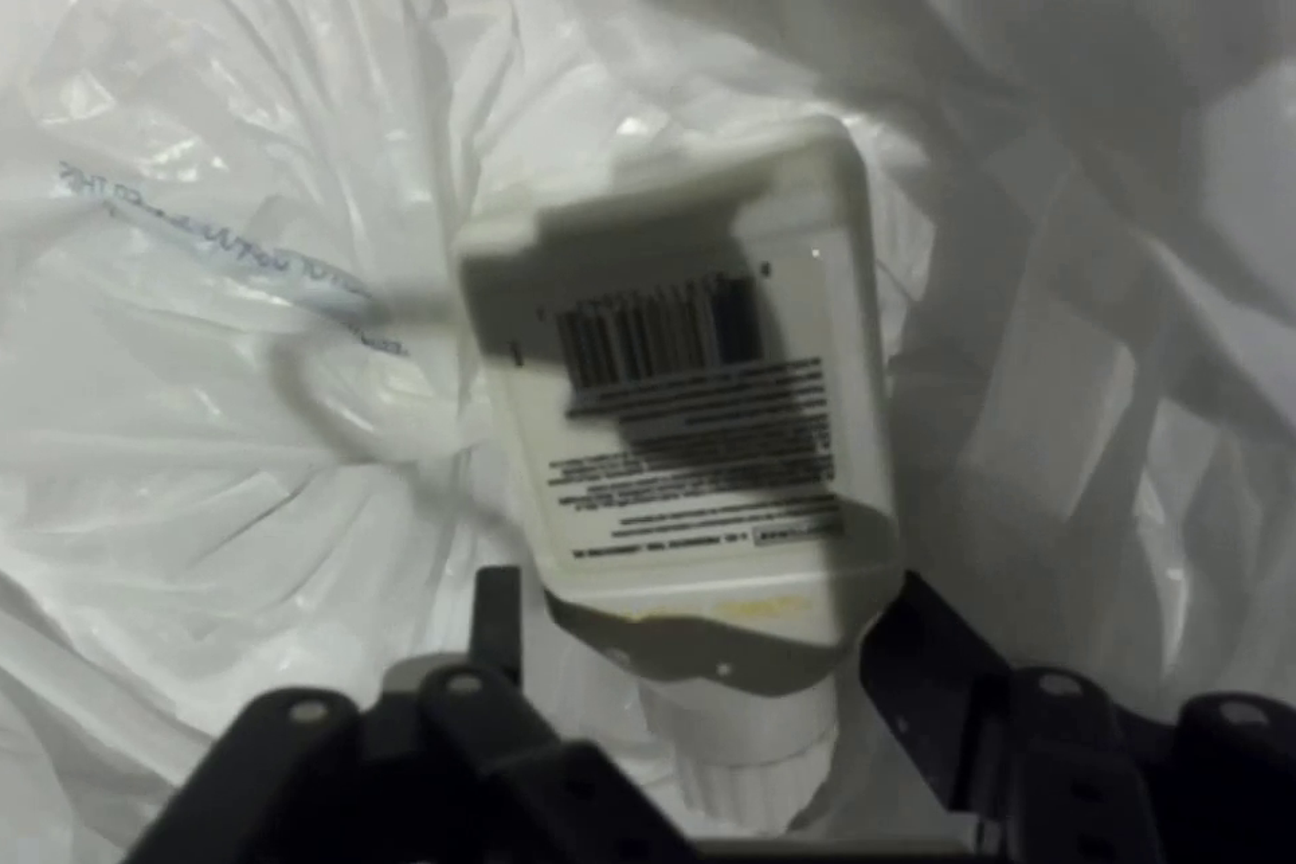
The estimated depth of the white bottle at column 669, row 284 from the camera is 12.4 centimeters.
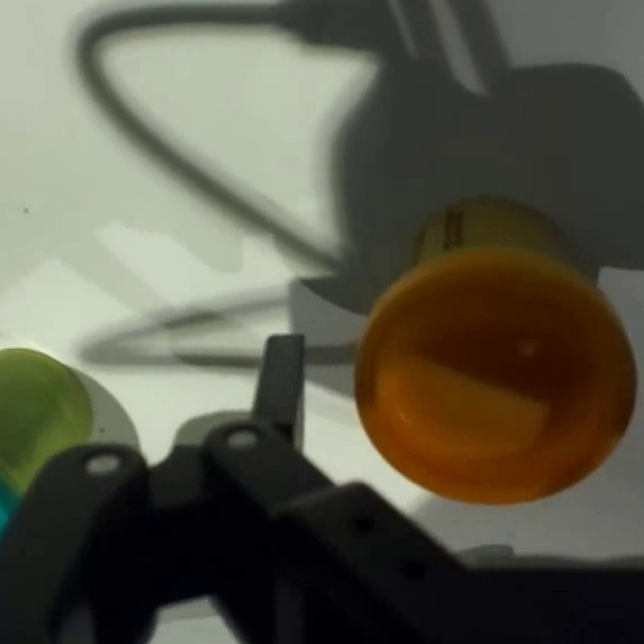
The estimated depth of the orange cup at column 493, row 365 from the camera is 15.4 centimeters.
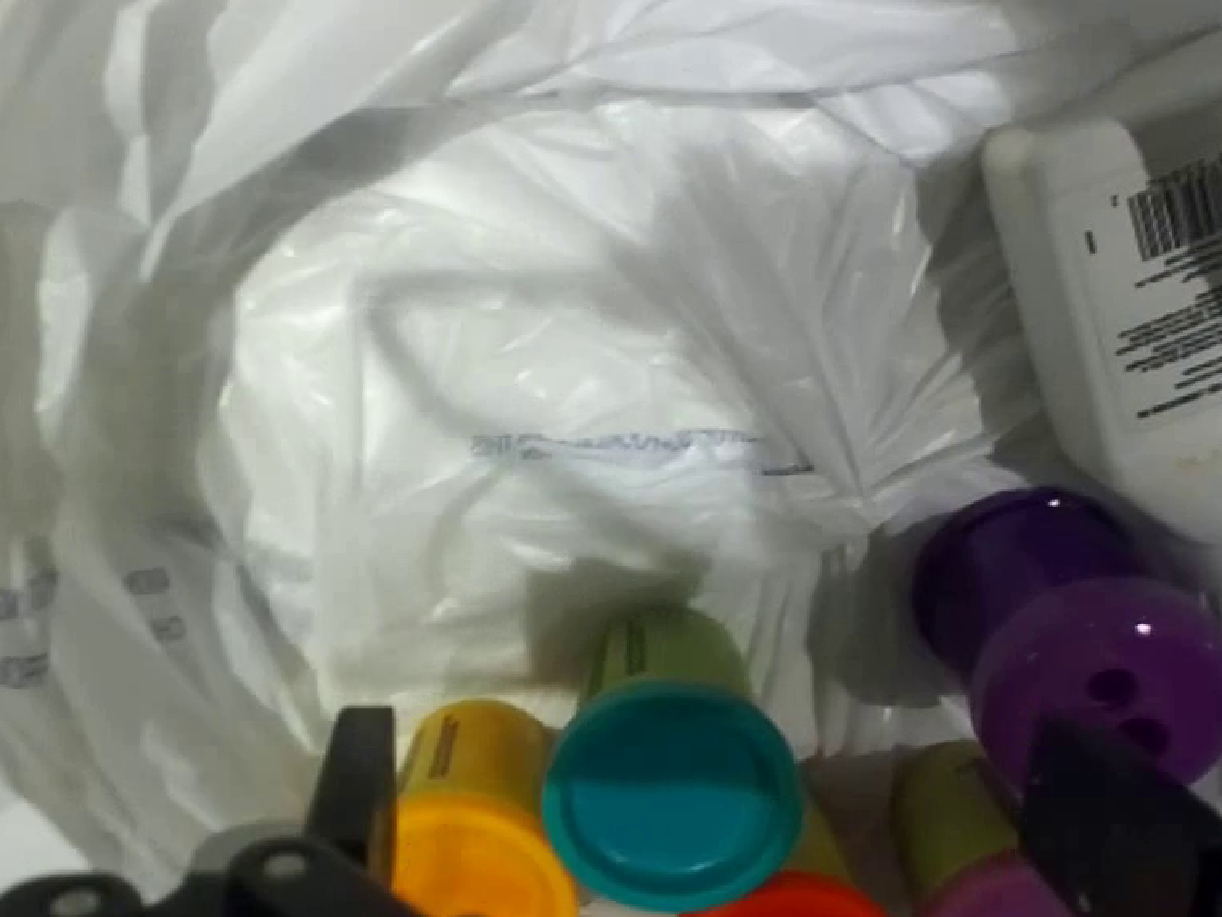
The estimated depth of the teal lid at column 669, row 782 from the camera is 22.1 centimeters.
